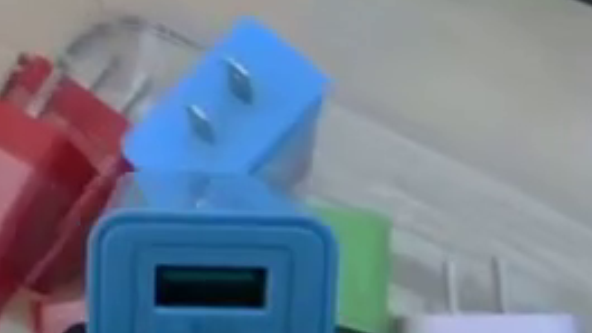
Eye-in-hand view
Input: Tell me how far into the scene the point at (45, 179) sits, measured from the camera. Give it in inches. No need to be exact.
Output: 7 in or so.
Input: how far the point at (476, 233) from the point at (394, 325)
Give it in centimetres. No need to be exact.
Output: Around 5 cm, point to point.
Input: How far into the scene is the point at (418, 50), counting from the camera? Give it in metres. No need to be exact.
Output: Maybe 0.24 m.
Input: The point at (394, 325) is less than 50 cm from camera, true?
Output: Yes
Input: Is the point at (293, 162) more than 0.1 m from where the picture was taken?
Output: Yes
